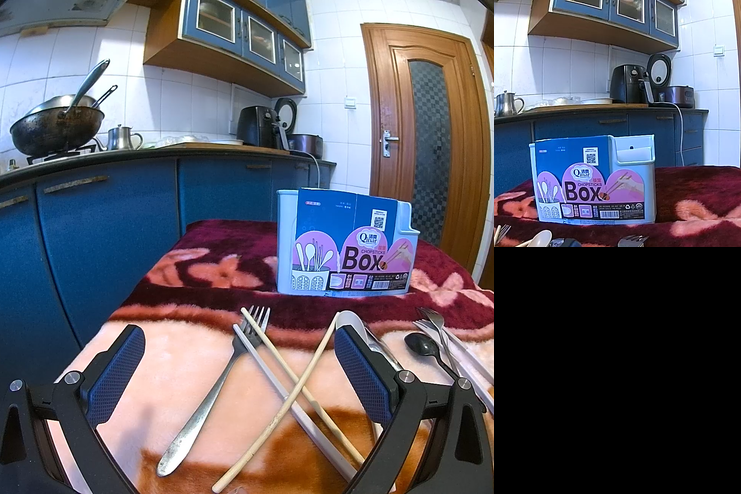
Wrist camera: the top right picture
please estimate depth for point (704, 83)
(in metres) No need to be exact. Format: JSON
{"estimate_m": 1.6}
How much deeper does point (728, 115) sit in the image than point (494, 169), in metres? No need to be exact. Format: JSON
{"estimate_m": 0.8}
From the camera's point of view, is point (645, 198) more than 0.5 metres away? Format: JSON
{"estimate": false}
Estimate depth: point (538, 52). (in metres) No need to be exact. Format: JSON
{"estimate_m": 1.3}
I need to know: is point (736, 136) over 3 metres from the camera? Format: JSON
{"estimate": false}
